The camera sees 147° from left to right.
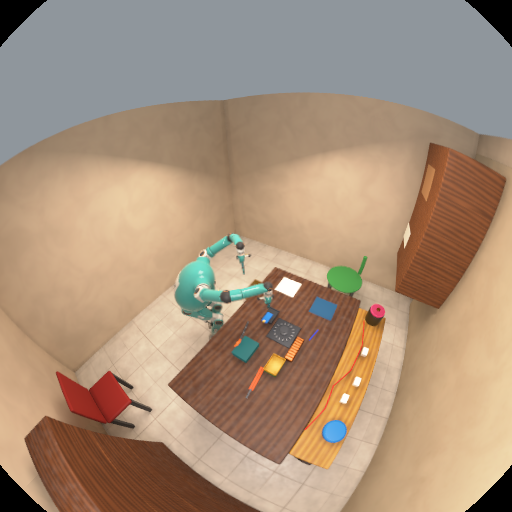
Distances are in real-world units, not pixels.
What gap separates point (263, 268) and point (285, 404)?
7.562 ft

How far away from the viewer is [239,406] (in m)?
1.089

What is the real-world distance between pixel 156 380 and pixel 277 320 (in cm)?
161.6

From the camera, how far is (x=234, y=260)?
135.21 inches

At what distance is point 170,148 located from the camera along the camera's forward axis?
2150 millimetres

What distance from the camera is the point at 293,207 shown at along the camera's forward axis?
2.965 metres

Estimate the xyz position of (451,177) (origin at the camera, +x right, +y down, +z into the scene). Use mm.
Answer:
(1439, -578, 873)

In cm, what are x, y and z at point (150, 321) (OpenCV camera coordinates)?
(-150.1, 93.2, 245.6)

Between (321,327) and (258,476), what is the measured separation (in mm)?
1603

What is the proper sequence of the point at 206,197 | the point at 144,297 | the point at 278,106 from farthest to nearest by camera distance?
the point at 206,197, the point at 144,297, the point at 278,106

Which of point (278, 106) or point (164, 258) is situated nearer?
point (278, 106)

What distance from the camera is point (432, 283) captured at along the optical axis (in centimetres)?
136.9

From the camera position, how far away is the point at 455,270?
1.154 m

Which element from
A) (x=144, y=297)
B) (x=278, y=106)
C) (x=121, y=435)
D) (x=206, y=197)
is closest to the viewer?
(x=121, y=435)

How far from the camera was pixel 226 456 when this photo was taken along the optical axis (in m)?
1.181

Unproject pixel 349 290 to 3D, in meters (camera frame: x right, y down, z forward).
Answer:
(1.113, 0.411, 2.169)

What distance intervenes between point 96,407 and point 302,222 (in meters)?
3.546

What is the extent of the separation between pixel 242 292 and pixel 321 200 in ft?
6.401

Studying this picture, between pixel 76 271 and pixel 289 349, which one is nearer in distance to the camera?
pixel 289 349

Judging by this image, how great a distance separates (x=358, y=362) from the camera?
1265mm

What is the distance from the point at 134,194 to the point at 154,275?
1208mm

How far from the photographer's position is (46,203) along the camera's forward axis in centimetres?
110.2

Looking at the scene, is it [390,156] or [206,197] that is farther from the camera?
[206,197]
